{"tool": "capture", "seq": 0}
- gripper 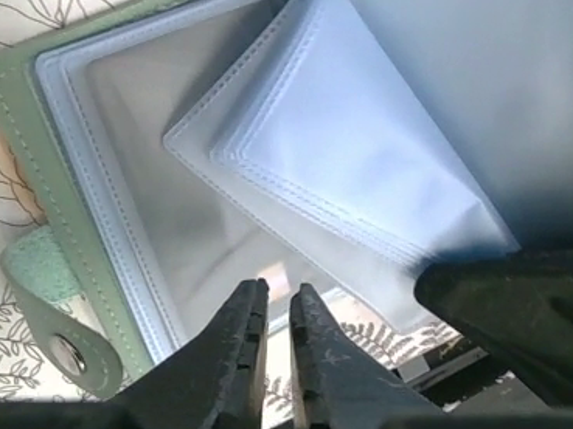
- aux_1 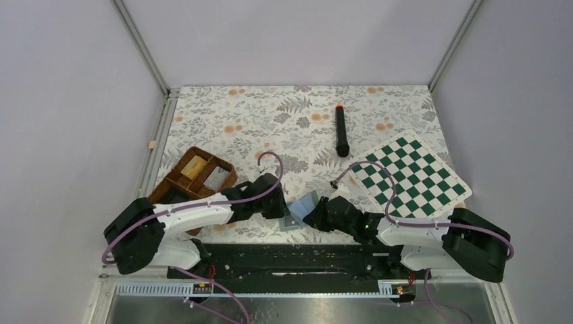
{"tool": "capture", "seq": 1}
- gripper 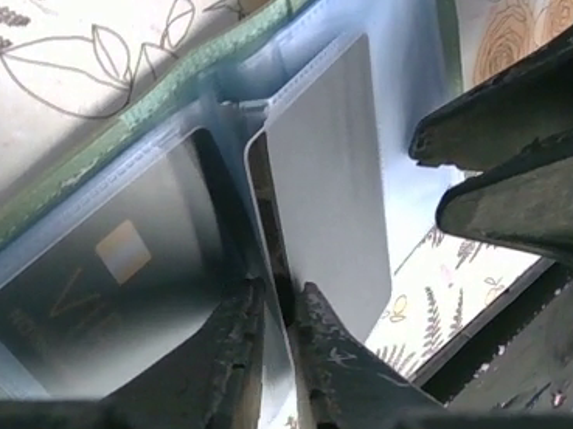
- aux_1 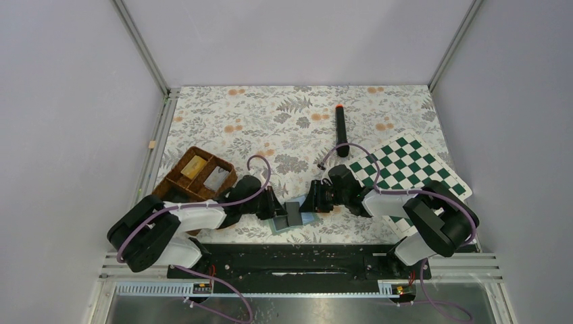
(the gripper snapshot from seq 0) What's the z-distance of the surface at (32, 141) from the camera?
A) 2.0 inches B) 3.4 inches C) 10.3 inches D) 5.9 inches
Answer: D)
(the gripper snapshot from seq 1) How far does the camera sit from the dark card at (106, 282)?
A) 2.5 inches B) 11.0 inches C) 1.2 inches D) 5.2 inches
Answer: D)
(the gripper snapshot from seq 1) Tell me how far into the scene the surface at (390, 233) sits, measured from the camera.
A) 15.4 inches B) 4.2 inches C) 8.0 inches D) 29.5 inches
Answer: C)
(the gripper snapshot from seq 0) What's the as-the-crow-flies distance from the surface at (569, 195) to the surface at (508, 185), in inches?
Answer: 0.6 inches
